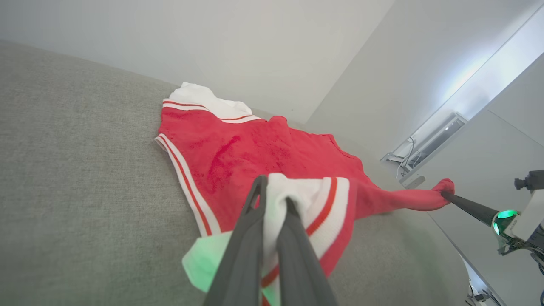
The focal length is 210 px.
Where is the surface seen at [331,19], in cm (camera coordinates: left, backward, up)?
(-17.4, -59.7, 36.0)

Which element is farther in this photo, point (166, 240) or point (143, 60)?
point (143, 60)

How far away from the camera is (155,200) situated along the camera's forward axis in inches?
6.85

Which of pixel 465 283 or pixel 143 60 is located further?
pixel 143 60

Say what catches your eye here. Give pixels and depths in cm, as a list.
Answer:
- pale wall [212, 42]: 51.1 cm

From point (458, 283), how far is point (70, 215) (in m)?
0.55

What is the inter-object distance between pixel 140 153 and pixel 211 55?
1.335ft

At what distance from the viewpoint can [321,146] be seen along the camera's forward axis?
42.8cm

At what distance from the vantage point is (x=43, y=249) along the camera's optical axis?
118mm

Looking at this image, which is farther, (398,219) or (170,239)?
(398,219)

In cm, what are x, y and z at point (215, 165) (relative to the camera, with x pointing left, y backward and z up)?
(6.0, -22.8, -2.3)

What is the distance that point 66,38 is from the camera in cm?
39.0

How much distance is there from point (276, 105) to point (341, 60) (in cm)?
27.0

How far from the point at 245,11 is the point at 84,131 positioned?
445mm

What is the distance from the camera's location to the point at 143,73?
0.49m

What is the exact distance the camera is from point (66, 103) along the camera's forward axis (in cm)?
20.5

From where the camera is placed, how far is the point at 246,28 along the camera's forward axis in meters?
0.52

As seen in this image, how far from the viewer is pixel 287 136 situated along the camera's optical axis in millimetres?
347
